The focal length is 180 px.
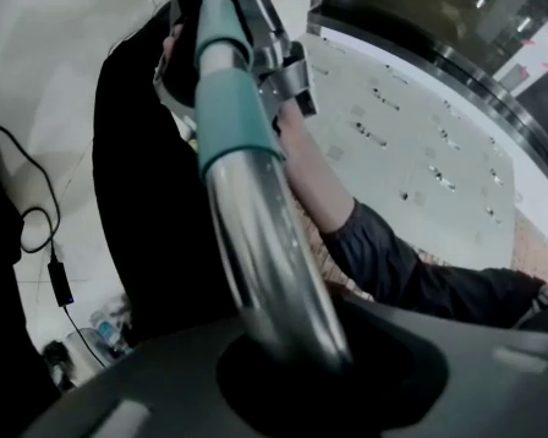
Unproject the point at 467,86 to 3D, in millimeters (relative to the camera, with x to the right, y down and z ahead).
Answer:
(1078, -810, 547)

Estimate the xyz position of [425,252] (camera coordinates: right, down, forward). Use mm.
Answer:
(611, 147, 589)

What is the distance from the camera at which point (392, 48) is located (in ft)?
2.17

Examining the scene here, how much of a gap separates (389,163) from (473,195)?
0.53 metres

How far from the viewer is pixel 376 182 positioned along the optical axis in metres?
0.66

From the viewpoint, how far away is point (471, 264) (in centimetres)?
54.2

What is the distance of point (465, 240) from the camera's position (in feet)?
1.85

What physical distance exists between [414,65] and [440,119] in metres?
0.37

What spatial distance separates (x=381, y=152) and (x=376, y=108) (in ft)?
0.84

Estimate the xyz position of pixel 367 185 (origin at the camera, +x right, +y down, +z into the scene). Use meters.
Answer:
(0.367, -0.136, 0.659)

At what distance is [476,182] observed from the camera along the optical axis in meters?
0.59

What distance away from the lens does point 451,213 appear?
592mm

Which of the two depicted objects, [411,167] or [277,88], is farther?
[411,167]

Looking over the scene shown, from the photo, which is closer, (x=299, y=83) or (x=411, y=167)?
(x=299, y=83)

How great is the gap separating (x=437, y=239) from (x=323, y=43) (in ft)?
4.14

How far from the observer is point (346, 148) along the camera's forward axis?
694 millimetres

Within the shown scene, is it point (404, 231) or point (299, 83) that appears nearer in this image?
point (299, 83)

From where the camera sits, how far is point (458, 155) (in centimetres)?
62.6

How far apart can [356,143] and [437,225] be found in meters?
0.51

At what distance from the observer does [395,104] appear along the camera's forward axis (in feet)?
2.32

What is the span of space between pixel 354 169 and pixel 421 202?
13.23 inches
